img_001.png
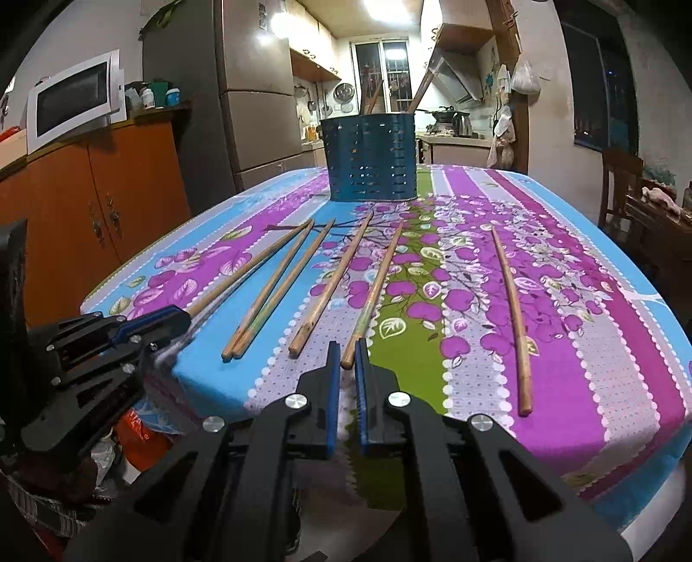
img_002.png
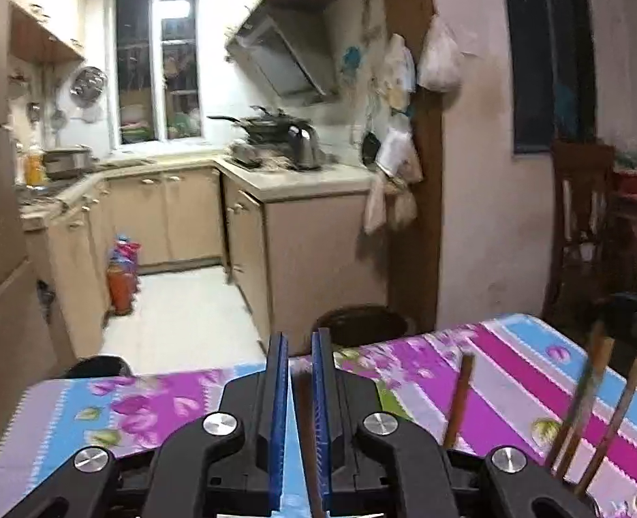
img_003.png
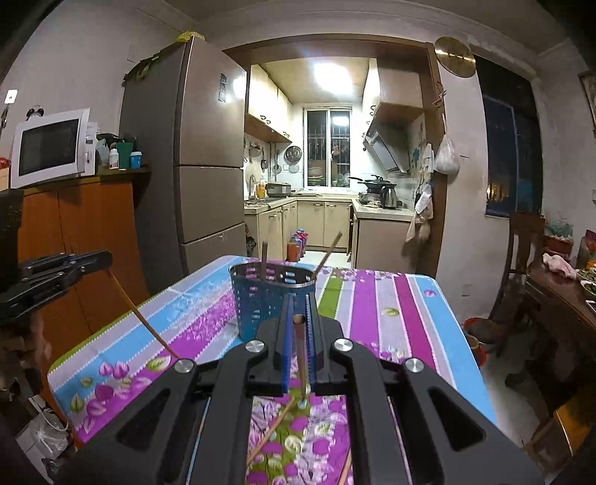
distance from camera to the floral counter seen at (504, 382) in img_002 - 19.0 inches
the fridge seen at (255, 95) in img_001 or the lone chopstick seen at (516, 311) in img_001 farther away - the fridge
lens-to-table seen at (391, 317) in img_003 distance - 18.5 inches
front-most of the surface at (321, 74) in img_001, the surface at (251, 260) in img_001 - the surface at (251, 260) in img_001
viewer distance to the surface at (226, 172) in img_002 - 87.6 inches
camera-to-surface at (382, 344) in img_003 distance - 15.3 inches
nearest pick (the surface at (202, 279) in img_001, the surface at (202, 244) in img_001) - the surface at (202, 279) in img_001
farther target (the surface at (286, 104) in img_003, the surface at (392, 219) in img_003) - the surface at (286, 104) in img_003
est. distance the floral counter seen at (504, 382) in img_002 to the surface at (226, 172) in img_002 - 78.5 inches
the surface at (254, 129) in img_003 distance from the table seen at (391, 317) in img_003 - 101.4 inches
